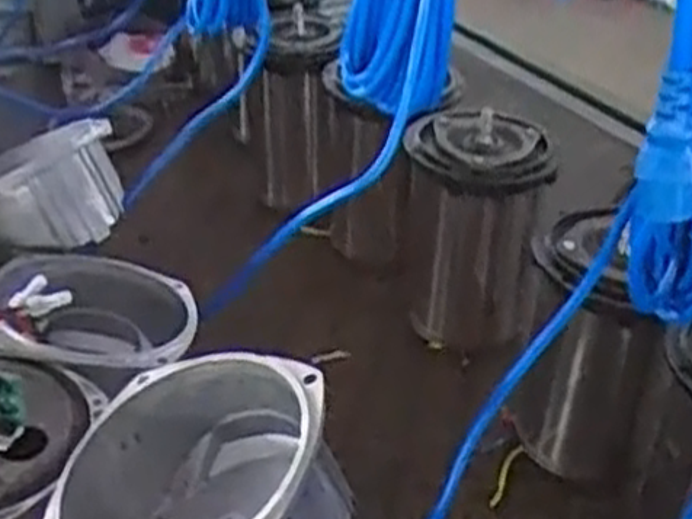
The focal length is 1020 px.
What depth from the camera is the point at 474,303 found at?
3.282 feet

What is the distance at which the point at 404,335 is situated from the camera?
3.533ft

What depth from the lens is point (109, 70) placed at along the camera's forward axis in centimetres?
149.4

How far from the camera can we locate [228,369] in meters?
0.54

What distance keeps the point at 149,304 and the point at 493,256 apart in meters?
0.36

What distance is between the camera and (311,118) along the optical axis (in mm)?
1227

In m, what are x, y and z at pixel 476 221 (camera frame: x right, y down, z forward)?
(0.121, -0.035, 0.950)

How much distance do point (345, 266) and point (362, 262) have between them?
2.4 centimetres

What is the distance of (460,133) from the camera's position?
3.153 ft

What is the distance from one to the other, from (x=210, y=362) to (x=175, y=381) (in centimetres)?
2.1

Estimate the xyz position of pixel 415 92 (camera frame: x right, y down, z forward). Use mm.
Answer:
(48, -116, 707)

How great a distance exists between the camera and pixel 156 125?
1469mm

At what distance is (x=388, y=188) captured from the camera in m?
1.15

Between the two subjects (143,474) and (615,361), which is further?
(615,361)

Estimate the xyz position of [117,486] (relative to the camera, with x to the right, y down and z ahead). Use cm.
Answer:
(-11.9, 11.8, 54.1)

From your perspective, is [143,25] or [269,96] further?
[143,25]

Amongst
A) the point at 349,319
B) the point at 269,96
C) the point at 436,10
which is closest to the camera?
the point at 436,10

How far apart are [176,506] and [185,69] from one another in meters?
0.92

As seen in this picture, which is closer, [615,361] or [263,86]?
[615,361]

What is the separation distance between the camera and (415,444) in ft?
3.20

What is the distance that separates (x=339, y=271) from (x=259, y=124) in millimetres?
222

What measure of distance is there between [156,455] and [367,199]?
65.7 centimetres

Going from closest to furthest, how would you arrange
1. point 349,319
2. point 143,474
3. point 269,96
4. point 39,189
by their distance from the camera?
point 143,474, point 39,189, point 349,319, point 269,96
